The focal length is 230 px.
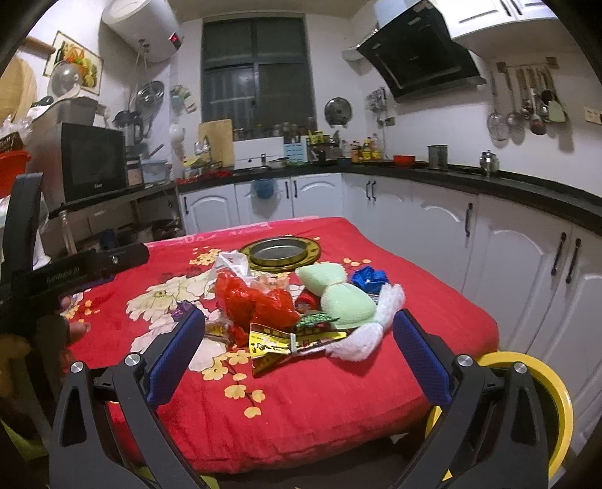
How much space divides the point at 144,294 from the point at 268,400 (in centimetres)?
35.5

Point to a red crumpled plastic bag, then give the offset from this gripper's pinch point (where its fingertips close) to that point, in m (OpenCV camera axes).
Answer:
(260,301), offset (-0.050, 0.030, 0.147)

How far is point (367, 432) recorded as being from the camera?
17.2 cm

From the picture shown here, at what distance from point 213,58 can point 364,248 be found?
8.398 ft

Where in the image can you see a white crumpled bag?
(233, 263)

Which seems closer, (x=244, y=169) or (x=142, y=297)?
(x=142, y=297)

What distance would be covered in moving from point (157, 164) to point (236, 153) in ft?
3.045

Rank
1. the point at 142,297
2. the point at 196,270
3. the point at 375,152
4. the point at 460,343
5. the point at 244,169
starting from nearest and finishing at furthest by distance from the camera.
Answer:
the point at 460,343
the point at 142,297
the point at 196,270
the point at 375,152
the point at 244,169

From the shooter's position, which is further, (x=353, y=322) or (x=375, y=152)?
(x=375, y=152)

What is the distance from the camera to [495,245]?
0.574m

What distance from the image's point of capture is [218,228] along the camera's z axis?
5.427 ft

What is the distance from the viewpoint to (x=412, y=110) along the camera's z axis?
1.441 meters

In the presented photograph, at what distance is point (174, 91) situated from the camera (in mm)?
1480

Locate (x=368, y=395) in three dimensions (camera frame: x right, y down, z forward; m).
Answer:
(0.072, 0.155, 0.198)

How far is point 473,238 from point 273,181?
1.301 meters

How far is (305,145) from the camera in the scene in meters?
2.120

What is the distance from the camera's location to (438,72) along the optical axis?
94.0cm

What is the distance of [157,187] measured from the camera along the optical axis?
1068mm

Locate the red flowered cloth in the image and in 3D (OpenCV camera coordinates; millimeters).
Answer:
(339,394), at (41, 153, 202)

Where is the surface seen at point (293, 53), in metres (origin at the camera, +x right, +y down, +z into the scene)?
(-0.064, -2.087, 1.849)
